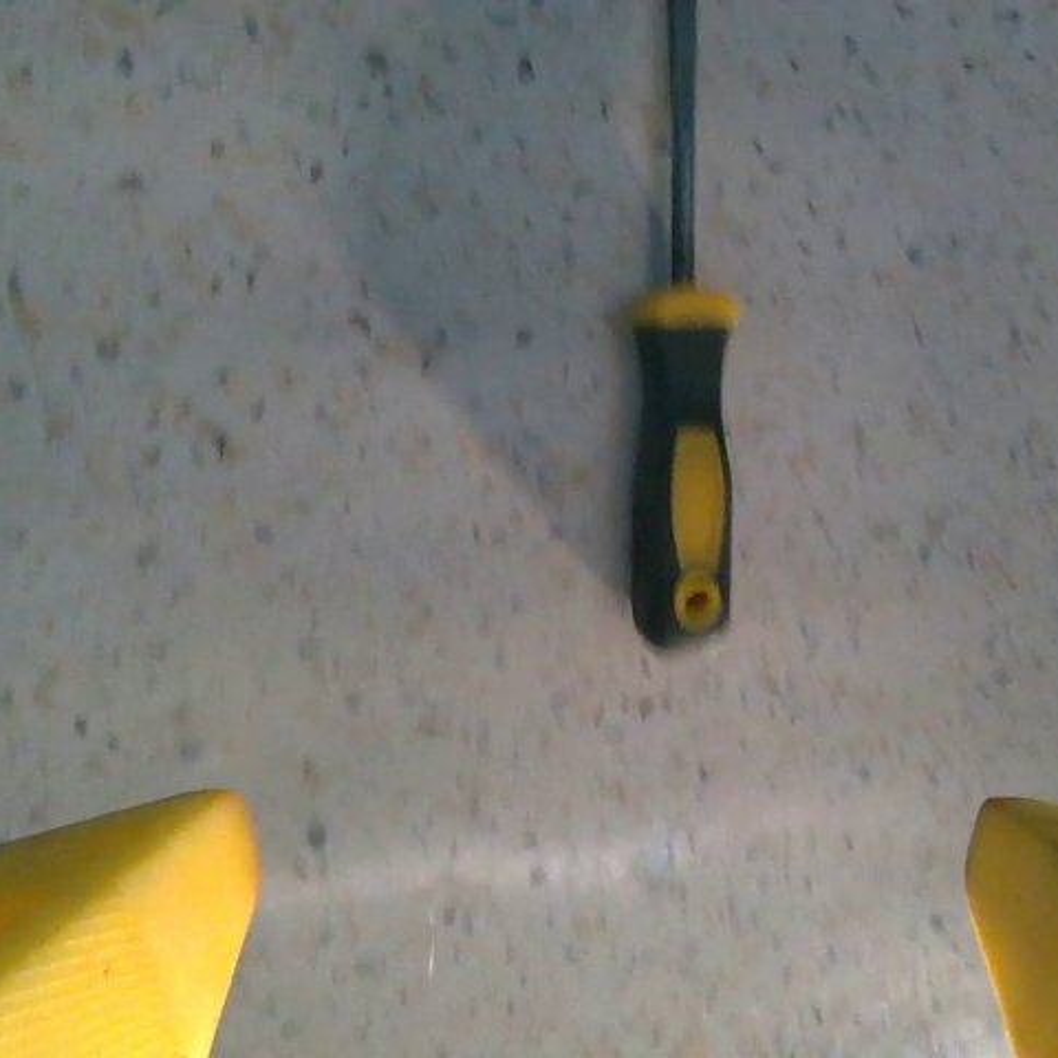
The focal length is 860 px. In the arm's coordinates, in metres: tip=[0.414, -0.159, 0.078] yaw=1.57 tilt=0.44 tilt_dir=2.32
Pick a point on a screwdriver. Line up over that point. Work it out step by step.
Screwdriver: at (682, 463)
Going straight down, the gripper lands at: (498, 666)
Offset right in the picture ≈ 0.028 m
Offset up in the picture ≈ 0.035 m
Picture right, in the arm's axes = (cos(yaw), sin(yaw)) = (cos(1.57), sin(1.57)) = (0.001, 1.000)
Picture up, in the arm's axes = (-sin(yaw), cos(yaw)) = (-1.000, 0.001)
Move = offset right · picture right + offset up · picture up = 0.028 · (0.001, 1.000) + 0.035 · (-1.000, 0.001) = (-0.035, 0.028) m
Target = tip + move = (0.414, -0.159) + (-0.035, 0.028) = (0.379, -0.131) m
Distance to move = √((-0.035)² + 0.028²) = 0.045 m
Lined up before the move (within 0.02 m)? 0.045 ≥ 0.02, so no
